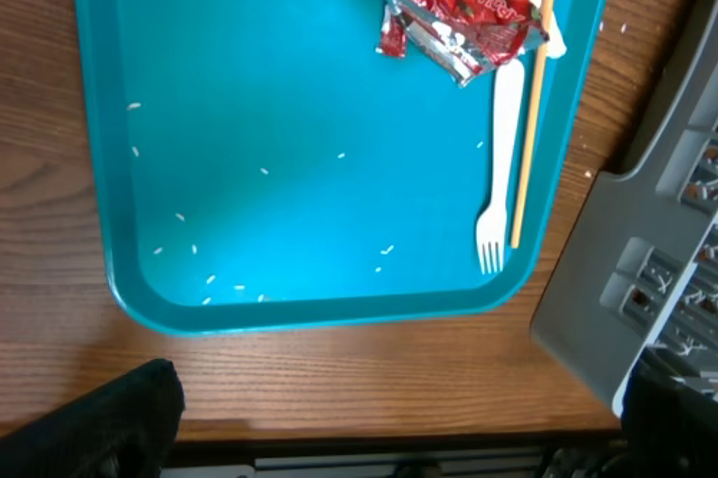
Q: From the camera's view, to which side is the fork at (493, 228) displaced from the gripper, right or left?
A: right
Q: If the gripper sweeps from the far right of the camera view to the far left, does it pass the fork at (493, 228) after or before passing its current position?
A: before
